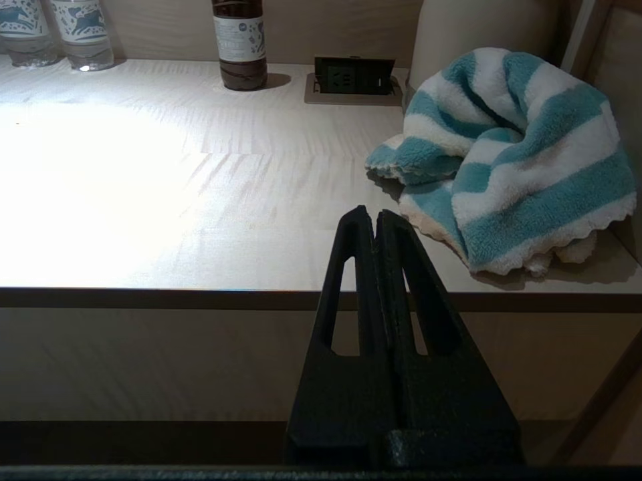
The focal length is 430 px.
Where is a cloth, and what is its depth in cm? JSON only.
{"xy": [506, 161], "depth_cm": 29.9}
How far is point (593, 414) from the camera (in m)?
0.396
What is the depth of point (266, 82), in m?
0.613
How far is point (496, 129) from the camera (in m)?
0.347
